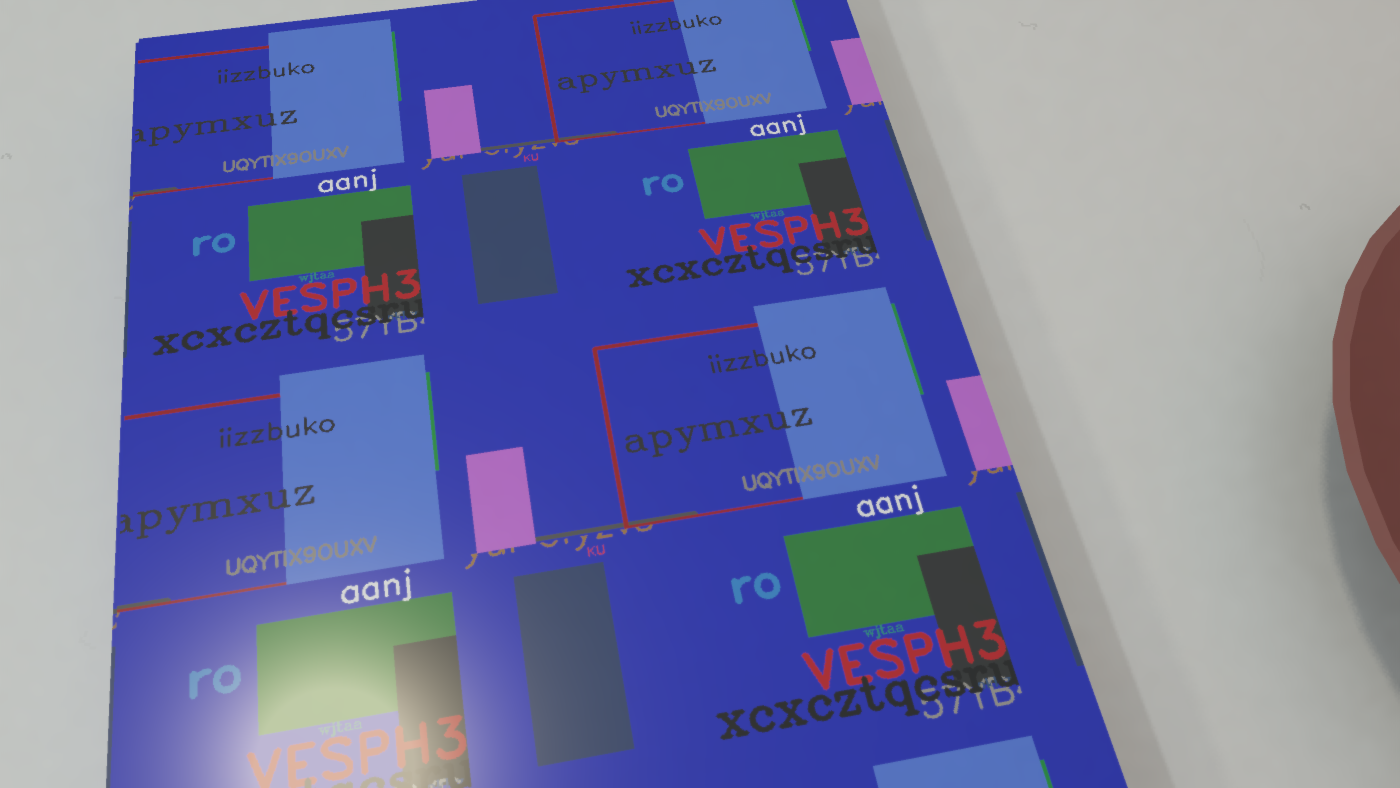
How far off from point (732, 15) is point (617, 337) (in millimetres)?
87

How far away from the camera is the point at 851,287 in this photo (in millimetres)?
243

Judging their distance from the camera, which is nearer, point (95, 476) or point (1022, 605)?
point (1022, 605)

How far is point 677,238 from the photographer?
0.812 feet

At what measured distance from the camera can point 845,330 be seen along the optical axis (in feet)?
0.780

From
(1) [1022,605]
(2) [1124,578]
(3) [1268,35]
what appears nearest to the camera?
(1) [1022,605]

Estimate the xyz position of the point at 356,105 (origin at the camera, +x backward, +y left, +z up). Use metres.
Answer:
(-0.263, 0.070, 0.059)

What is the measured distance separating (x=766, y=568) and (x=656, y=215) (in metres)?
0.076

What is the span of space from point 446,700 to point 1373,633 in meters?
0.161

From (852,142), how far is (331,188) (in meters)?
0.104

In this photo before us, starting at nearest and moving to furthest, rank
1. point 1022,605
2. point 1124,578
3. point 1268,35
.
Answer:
1. point 1022,605
2. point 1124,578
3. point 1268,35

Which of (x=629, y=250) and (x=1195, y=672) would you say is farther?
(x=629, y=250)

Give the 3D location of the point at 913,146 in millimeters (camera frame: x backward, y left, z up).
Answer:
(-283, -47, 55)

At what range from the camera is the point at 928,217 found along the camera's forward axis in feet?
0.896

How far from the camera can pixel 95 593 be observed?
0.225 m

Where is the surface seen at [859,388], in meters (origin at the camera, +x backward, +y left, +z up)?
(-0.231, -0.029, 0.001)

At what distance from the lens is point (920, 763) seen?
0.647ft

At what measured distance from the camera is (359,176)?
253 millimetres

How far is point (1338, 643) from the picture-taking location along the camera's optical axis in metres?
0.227

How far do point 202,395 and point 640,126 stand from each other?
0.100m

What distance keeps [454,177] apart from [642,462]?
74 mm

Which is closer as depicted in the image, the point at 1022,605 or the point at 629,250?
the point at 1022,605

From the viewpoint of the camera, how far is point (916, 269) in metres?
0.245
